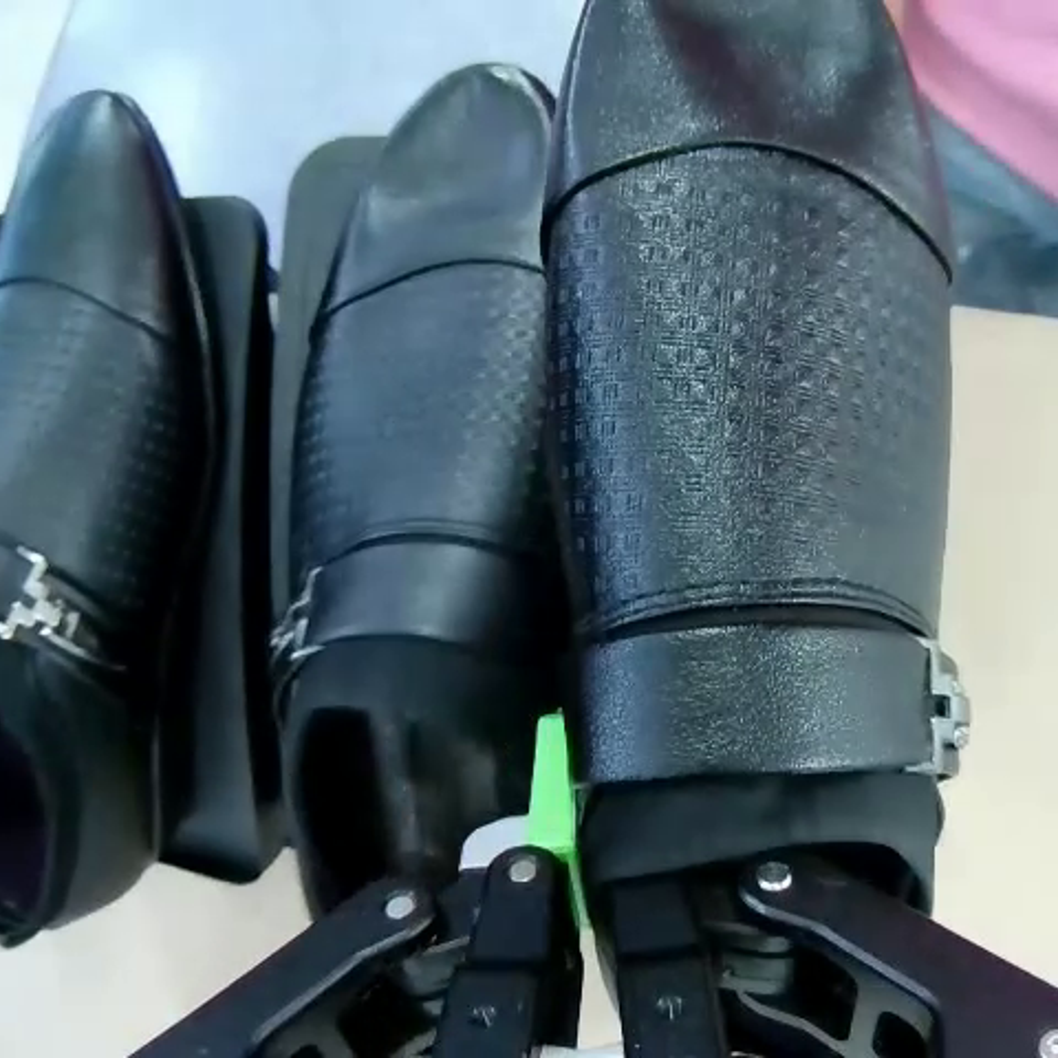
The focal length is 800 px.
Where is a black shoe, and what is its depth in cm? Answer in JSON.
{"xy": [750, 263], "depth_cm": 11.3}
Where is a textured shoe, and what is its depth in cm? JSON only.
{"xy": [36, 571], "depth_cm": 18.0}
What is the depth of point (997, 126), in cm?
36.7
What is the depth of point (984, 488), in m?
0.338
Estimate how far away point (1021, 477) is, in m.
0.338
